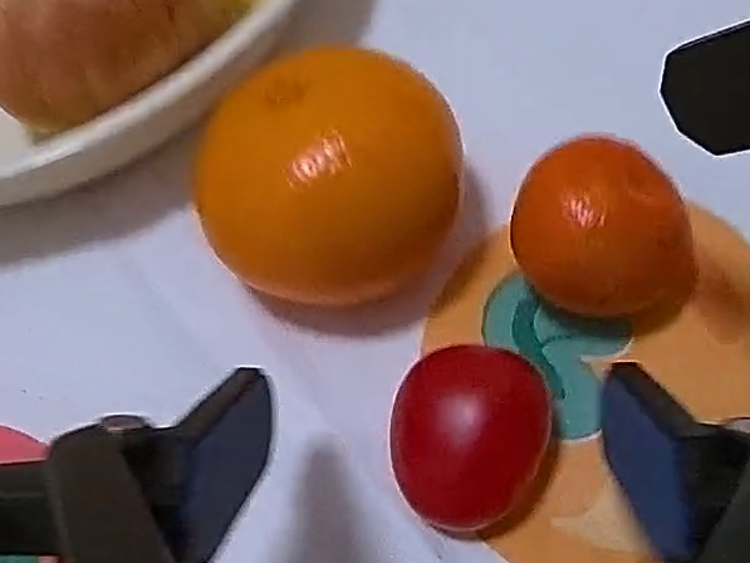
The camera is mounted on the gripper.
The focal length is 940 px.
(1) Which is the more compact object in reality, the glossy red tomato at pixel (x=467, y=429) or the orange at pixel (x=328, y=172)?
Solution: glossy red tomato
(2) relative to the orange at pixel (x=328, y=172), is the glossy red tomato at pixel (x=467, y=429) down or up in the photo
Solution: down
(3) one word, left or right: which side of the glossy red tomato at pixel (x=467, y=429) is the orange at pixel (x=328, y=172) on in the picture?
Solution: left
